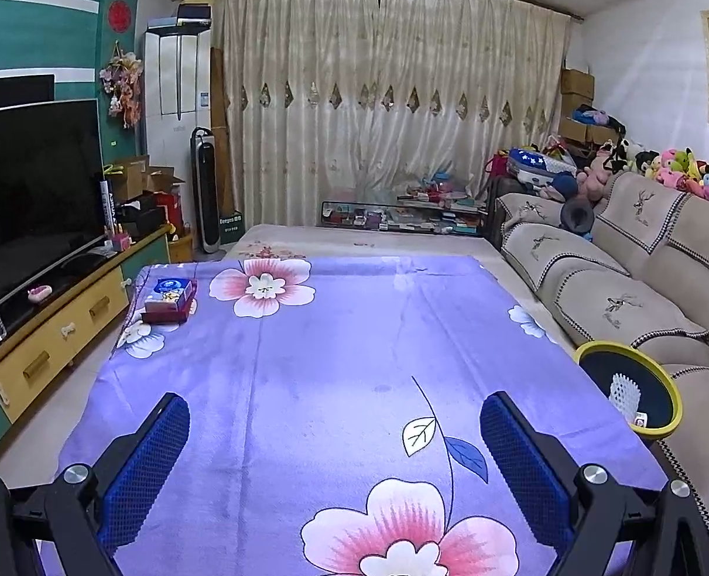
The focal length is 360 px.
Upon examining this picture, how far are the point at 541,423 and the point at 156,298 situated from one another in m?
0.510

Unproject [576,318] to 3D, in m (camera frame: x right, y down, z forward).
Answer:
(0.941, 0.121, 1.311)

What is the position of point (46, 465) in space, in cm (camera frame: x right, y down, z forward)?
(-108.7, 63.0, 80.4)

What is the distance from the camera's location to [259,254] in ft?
7.069

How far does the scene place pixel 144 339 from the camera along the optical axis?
408mm

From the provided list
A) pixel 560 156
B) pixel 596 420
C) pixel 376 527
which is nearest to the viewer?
pixel 376 527

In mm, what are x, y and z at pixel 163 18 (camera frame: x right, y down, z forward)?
(-1343, -2001, 1796)

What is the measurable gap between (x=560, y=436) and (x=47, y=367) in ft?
5.499

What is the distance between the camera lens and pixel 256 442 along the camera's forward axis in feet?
0.958

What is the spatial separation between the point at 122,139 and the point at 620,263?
10.915 feet

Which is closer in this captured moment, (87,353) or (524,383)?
(524,383)

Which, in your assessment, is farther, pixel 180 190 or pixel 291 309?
pixel 180 190

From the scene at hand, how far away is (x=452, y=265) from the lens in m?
0.642

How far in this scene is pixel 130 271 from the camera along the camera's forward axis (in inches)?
66.92

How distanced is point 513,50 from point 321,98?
1.684 m

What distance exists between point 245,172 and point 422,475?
2.970 meters

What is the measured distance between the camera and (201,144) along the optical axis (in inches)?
85.00

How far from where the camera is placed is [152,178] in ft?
6.584

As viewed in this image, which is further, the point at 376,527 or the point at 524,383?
the point at 524,383

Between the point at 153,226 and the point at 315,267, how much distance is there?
71.92 inches

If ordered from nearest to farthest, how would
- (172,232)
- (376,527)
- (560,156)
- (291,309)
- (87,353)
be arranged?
(376,527)
(291,309)
(87,353)
(172,232)
(560,156)

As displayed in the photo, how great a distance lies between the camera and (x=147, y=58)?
185.1cm

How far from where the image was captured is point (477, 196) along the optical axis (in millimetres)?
2857
